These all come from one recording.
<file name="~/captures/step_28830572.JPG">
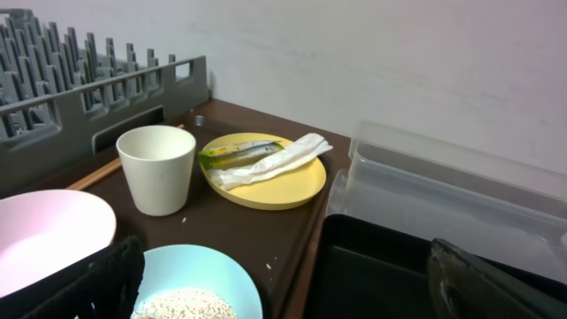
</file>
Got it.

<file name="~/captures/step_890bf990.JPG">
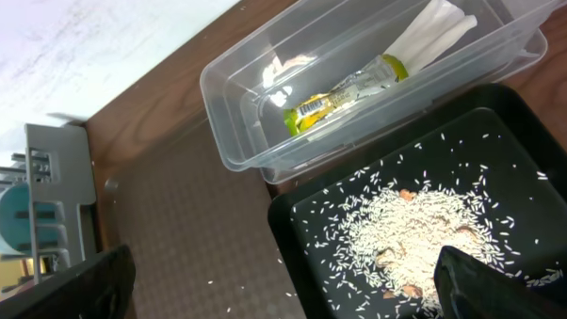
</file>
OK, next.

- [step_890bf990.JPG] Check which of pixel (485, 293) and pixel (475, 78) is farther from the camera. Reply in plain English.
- Farther: pixel (475, 78)
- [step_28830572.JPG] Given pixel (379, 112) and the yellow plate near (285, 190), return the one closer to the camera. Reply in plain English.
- The yellow plate near (285, 190) is nearer the lens.
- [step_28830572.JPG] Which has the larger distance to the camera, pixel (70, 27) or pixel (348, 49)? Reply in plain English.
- Farther: pixel (70, 27)
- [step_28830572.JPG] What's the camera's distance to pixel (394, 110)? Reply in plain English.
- 56 centimeters.
